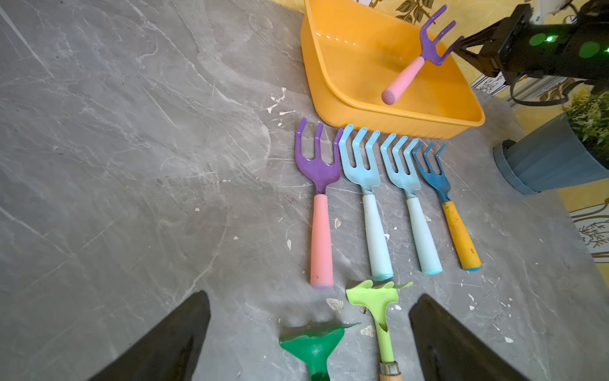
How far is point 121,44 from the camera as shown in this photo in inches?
10.66

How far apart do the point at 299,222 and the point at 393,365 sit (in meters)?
0.17

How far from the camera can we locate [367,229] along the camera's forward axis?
0.930ft

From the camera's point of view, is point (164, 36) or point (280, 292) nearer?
point (280, 292)

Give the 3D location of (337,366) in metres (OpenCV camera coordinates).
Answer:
(0.032, 0.174, 0.218)

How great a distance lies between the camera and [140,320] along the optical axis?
0.587ft

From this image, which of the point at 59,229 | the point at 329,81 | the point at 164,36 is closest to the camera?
the point at 59,229

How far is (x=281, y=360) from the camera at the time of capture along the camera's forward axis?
20.3 cm

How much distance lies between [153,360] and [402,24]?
1.888 ft

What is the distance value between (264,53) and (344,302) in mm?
373

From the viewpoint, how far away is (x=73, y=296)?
0.560 feet

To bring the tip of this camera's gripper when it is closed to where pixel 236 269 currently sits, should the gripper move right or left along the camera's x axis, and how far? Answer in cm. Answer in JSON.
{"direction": "left", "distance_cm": 7.2}

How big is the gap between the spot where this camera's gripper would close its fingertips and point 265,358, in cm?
15.1

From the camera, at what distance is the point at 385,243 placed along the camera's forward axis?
0.898 feet

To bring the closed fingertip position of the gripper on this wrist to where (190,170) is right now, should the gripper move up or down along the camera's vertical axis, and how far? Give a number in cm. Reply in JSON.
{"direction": "up", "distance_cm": 6.5}

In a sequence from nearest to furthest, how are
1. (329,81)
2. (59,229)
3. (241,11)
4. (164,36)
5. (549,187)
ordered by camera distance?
(59,229) → (329,81) → (164,36) → (241,11) → (549,187)

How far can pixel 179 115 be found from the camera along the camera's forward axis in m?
0.26

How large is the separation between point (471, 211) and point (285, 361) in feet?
1.31

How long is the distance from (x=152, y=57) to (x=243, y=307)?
1.024 feet

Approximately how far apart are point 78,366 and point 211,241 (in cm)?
11.9

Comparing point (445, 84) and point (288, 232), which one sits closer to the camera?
point (288, 232)

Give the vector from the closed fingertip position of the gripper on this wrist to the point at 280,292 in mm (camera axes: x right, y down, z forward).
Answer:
(-28, 56, 131)

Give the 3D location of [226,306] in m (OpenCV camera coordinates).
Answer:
(-0.076, 0.110, 0.204)

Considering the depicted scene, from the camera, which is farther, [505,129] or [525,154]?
[505,129]

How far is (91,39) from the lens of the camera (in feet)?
0.85

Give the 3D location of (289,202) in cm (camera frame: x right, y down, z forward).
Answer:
(-2.1, 2.1, 27.0)

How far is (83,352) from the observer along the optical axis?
161 mm
